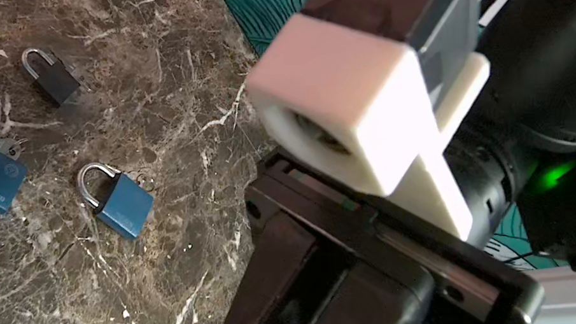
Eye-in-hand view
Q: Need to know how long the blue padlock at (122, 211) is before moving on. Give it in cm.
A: Somewhere around 7.0 cm.
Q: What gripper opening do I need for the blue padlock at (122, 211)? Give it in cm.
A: roughly 4.3 cm
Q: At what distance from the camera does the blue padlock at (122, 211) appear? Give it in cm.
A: About 37.1 cm from the camera.
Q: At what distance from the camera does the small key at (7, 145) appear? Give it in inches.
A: Roughly 13.0 in.
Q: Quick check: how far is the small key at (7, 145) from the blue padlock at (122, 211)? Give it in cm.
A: They're about 10.3 cm apart.
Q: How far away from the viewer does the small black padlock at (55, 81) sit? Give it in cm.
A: Its depth is about 37.2 cm.
